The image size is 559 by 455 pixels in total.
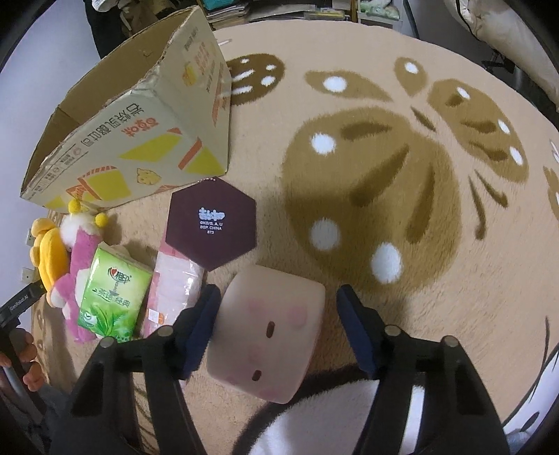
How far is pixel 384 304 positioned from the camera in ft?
0.416

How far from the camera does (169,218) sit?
137 millimetres

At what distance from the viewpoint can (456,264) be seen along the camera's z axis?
0.396 ft

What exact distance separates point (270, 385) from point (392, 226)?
0.127m

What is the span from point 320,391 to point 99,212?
28.9 cm

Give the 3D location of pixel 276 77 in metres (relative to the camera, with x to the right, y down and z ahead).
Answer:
(-0.003, -0.173, 0.196)

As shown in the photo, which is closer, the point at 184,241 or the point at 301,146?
the point at 184,241

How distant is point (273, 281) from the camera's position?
11.2 centimetres

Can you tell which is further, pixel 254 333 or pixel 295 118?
pixel 295 118

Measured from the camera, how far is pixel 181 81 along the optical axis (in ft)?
0.309

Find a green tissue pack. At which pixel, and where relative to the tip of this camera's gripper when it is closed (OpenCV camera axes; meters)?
(112, 301), offset (-0.133, 0.018, -0.003)

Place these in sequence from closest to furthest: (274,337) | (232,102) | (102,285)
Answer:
(274,337), (102,285), (232,102)

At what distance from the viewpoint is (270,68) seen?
20.4 cm

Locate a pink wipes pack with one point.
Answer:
[175, 291]

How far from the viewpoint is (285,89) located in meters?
0.188

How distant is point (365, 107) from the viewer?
167 mm

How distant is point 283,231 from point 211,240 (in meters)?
0.051

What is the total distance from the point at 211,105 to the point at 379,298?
0.185 m

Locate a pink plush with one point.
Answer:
(80, 266)

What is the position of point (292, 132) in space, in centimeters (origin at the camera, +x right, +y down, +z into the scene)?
(1.2, -8.6, 17.1)

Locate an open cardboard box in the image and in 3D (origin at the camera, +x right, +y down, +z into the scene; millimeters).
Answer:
(133, 133), at (-89, -60, 99)
